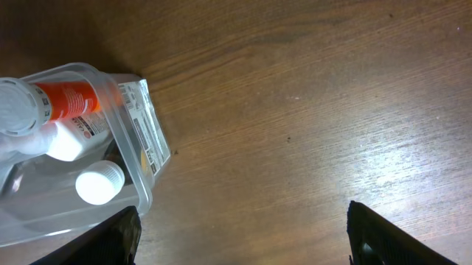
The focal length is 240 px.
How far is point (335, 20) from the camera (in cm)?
23.9
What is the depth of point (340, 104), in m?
0.261
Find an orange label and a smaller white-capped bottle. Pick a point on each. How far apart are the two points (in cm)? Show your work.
Orange label: at (60, 110), depth ≈ 15.6 cm
Smaller white-capped bottle: at (99, 182), depth ≈ 17.7 cm
Difference across the image ≈ 5.4 cm
Depth difference = 17.7 - 15.6 = 2.1 cm
Total distance = sqrt(difference across the image^2 + depth difference^2) = sqrt(5.4^2 + 2.1^2) = 5.8 cm
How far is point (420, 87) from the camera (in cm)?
25.0
